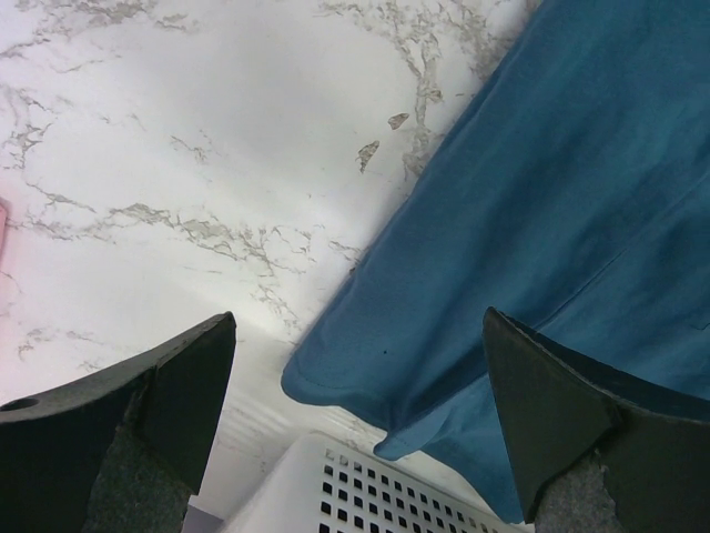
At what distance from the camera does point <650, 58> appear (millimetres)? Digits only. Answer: 157
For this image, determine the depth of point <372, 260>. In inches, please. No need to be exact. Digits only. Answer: 8
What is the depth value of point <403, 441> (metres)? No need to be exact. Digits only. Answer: 0.24
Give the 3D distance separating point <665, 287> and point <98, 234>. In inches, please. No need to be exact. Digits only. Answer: 12
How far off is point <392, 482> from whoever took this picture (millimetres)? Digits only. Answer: 287
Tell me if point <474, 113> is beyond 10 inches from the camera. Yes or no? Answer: No.
